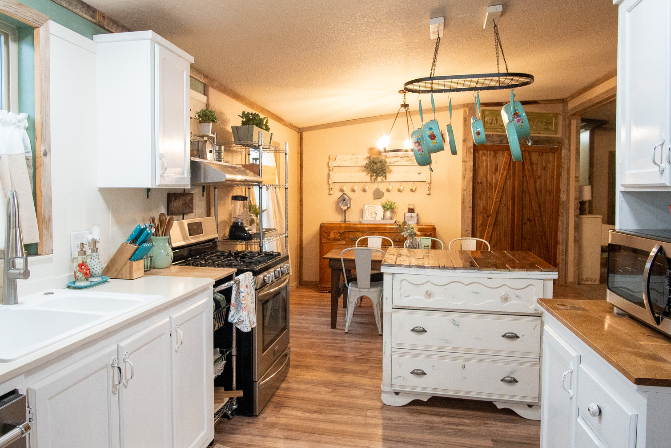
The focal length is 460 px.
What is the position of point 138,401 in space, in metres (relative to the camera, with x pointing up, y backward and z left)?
(-0.68, -1.73, 0.76)

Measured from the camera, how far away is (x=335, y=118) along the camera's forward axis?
6.43m

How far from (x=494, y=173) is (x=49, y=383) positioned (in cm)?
597

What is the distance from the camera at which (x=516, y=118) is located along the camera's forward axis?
110 inches

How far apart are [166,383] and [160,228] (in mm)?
1250

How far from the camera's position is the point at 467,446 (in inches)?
103

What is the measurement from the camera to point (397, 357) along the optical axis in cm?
303

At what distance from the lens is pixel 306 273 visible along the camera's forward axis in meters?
6.89

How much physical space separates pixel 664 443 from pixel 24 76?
2.63 m

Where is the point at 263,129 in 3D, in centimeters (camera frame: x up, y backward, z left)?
(83, -398, 63)

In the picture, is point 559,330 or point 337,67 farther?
point 337,67

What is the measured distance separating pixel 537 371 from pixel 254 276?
180 centimetres

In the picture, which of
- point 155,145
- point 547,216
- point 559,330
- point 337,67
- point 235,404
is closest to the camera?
point 559,330

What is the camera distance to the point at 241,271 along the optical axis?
2713mm

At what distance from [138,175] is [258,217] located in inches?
88.0

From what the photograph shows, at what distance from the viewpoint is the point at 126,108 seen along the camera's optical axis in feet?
7.71

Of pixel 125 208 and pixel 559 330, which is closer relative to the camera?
pixel 559 330

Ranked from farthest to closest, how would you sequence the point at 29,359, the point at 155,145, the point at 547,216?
the point at 547,216
the point at 155,145
the point at 29,359

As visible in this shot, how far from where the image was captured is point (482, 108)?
6381mm

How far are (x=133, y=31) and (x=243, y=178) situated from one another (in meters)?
1.18

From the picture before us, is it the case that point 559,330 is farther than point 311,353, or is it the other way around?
point 311,353

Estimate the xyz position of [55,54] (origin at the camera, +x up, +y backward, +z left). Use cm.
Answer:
(80, -204, 132)

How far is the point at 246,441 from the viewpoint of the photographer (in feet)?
8.47
